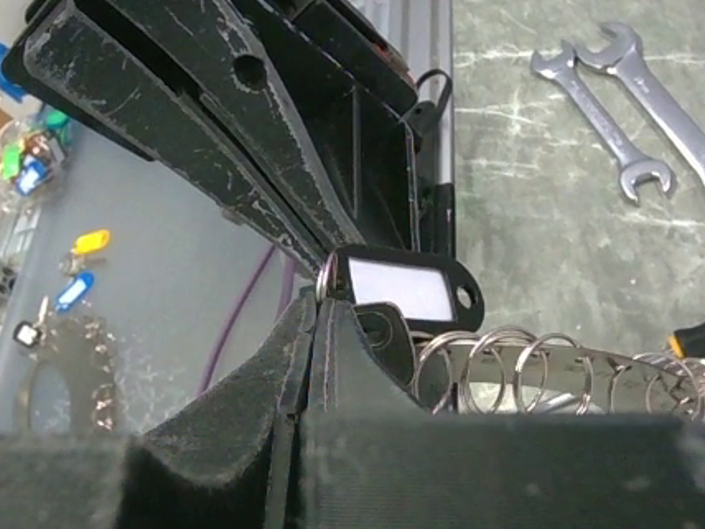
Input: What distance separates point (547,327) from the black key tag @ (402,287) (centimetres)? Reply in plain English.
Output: The real-world distance between point (547,327) and the black key tag @ (402,287) is approximately 31.2 cm.
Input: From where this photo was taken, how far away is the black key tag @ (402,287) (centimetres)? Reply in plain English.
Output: The black key tag @ (402,287) is at a depth of 17.4 cm.
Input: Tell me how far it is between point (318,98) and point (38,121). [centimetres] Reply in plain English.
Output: Taking depth into account, point (318,98) and point (38,121) are 75.2 cm apart.
